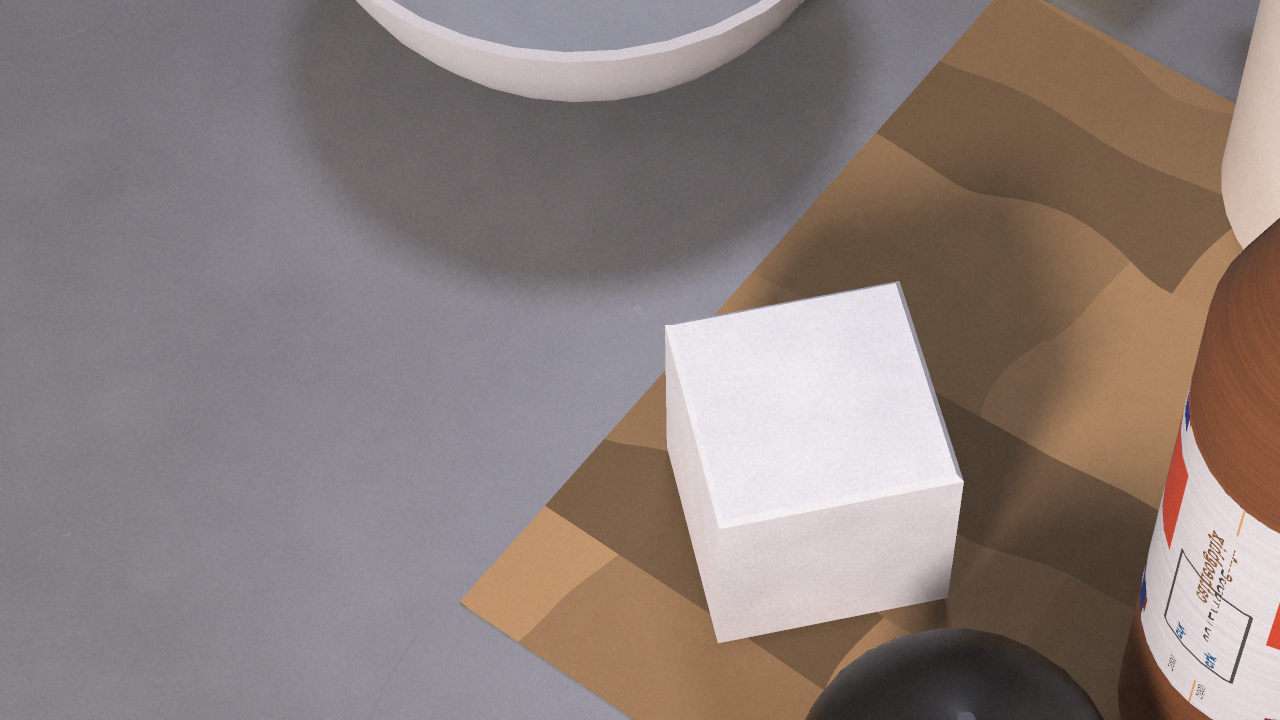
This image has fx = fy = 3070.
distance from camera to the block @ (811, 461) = 25.0 in
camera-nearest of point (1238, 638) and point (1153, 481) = point (1238, 638)
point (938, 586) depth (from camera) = 26.3 in
